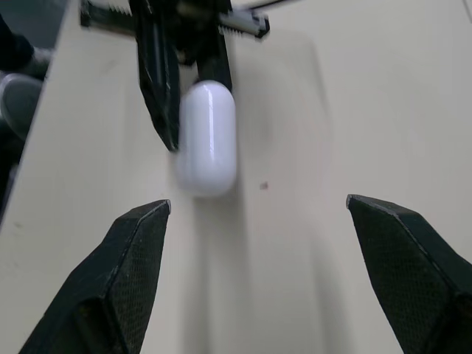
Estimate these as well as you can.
the case longest dimension: 2.3 in
